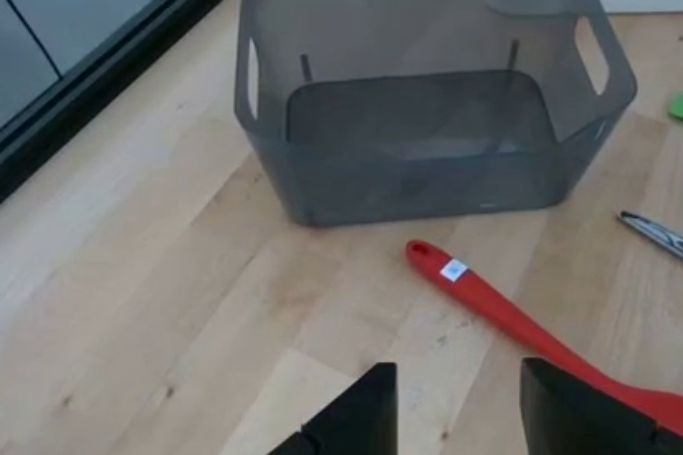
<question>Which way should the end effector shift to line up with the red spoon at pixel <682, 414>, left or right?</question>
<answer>right</answer>
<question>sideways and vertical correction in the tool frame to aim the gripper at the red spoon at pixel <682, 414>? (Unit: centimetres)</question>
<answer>right by 11.9, down by 8.7</answer>
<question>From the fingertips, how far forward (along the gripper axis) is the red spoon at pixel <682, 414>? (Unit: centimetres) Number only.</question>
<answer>11.8</answer>
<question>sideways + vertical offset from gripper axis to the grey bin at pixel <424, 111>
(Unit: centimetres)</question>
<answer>right by 0.2, up by 4.2</answer>
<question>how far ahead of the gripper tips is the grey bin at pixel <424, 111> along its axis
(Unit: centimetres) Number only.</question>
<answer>28.0</answer>
